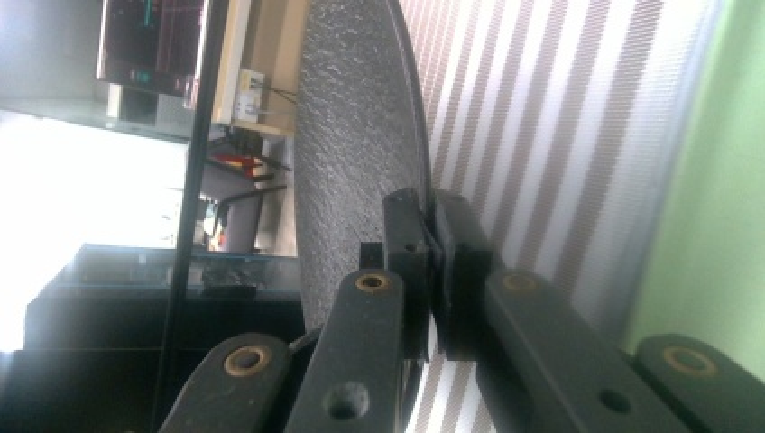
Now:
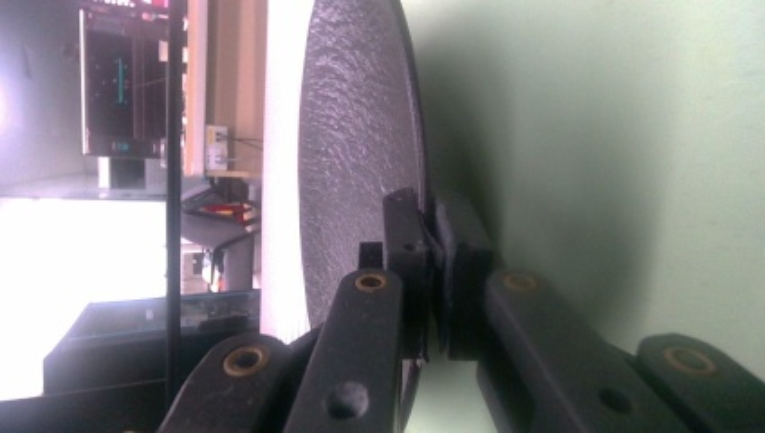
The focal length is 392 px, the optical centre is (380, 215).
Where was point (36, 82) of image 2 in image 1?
out of view
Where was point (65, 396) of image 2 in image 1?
[50, 354]
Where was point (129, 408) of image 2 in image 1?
[118, 375]
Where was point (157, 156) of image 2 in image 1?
[180, 94]
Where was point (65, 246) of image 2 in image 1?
[65, 172]
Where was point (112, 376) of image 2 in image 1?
[103, 335]
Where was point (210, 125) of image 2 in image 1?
[245, 69]
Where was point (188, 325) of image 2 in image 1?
[192, 287]
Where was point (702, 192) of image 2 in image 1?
out of view
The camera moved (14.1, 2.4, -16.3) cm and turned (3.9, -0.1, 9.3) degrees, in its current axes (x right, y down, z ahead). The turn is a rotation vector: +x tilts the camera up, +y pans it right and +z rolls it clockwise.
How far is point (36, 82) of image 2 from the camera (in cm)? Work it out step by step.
In image 1: out of view, so can't triangulate
Estimated depth: about 387.6 cm
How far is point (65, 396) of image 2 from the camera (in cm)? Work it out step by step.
In image 1: (50, 354)
Lens distortion: small
Without the rotation = (50, 354) rotated by (-3.9, 0.1, -9.3) degrees = (70, 438)
Disparity in y = 438 - 396 = 42 px
Pixels from centre = 438 - 215 = 223 px
Depth = (focal length * move down - pixels from centre * move ahead) / disparity = (392 * 2.4 - 223 * (-16.3)) / 42 = (940.8 - (-3634.9)) / 42 = 4575.7 / 42 = 108.9 cm
